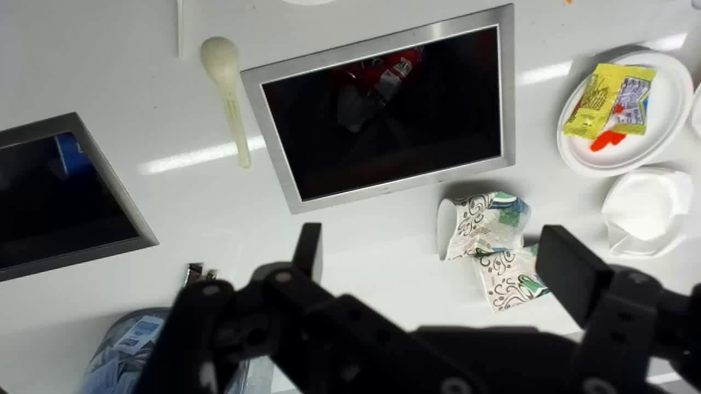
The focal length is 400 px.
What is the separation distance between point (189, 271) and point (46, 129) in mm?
238

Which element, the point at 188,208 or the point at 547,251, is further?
the point at 188,208

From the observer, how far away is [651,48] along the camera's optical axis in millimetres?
435

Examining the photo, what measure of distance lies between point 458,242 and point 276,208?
9.43 inches

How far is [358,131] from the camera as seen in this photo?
471 millimetres

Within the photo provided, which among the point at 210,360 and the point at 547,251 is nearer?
the point at 210,360

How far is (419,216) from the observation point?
0.536 metres

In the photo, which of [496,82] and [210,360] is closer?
[210,360]

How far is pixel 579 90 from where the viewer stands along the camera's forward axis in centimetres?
43.9

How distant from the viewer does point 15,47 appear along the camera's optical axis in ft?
1.307

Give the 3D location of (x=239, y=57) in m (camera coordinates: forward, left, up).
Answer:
(0.415, 0.118, 0.146)

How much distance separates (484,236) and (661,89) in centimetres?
25.5

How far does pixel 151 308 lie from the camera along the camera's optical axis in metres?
0.596

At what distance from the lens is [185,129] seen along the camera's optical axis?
1.488 feet

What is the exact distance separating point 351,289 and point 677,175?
1.481 ft

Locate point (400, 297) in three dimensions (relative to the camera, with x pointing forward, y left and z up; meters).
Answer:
(0.615, -0.072, -0.151)

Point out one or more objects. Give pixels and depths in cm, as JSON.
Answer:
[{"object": "bin", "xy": [506, 87], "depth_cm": 44.8}]

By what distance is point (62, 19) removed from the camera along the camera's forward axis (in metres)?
0.388
